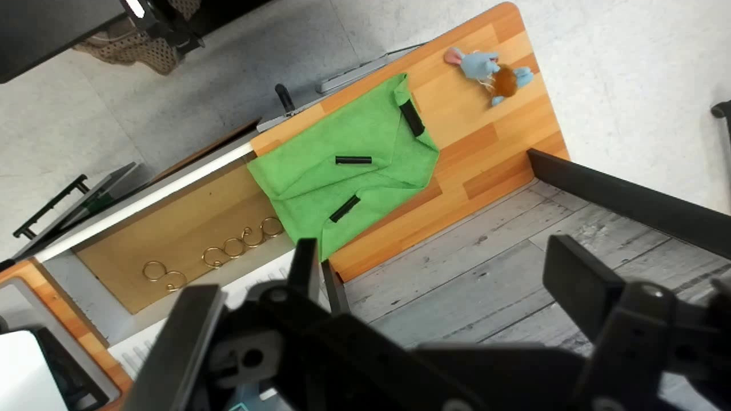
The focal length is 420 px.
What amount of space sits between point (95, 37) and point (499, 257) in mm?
971

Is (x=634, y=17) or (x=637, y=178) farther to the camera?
(x=637, y=178)

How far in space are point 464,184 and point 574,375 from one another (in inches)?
20.46

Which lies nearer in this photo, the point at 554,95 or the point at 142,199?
the point at 142,199

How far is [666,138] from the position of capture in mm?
1262

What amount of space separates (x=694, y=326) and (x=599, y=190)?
406 millimetres

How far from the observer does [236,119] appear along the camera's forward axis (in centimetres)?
109.3

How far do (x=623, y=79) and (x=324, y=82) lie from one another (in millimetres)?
982

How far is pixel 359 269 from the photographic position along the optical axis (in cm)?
61.2

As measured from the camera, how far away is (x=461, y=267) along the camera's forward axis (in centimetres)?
51.5

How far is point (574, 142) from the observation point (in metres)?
1.225

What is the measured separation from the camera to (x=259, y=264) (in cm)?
63.5

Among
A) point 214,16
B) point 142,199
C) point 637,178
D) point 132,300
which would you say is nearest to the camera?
point 142,199

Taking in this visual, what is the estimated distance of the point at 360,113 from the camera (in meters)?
0.548

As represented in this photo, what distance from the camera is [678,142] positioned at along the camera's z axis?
127.1 cm

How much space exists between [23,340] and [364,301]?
445 millimetres

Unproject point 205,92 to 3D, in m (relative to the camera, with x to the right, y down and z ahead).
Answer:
(-0.405, -0.291, 1.065)

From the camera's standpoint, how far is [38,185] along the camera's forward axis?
107.5cm

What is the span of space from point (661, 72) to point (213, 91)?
4.098ft

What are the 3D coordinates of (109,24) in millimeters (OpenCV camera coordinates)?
(-225, -161, 371)

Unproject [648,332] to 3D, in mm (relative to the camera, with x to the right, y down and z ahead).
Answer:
(62, 28, 92)

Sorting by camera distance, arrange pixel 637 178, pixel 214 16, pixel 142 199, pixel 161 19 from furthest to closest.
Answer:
pixel 637 178 > pixel 214 16 > pixel 142 199 > pixel 161 19

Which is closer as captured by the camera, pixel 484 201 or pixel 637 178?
pixel 484 201
